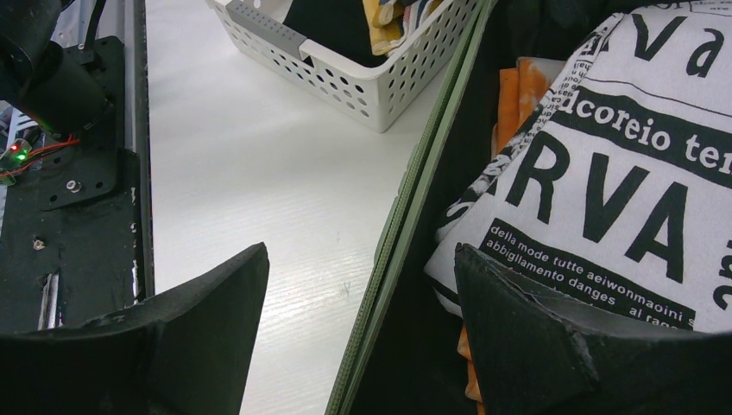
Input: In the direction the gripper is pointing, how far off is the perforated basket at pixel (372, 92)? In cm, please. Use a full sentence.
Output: The axial distance from the jaws to the perforated basket at pixel (372, 92) is 15.0cm.
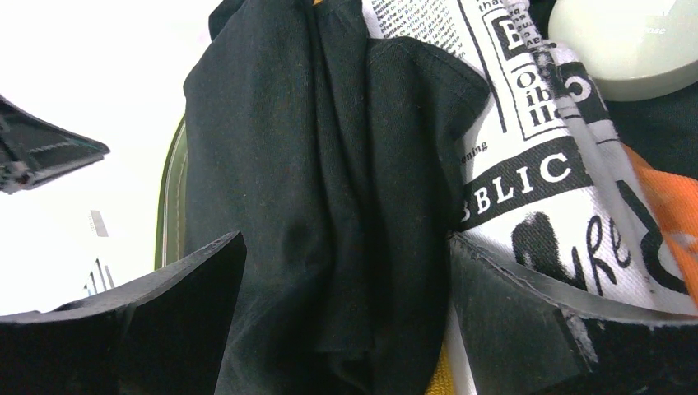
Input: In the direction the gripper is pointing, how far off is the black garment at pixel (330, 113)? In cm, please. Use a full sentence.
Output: The axial distance from the jaws to the black garment at pixel (330, 113) is 5.1cm.
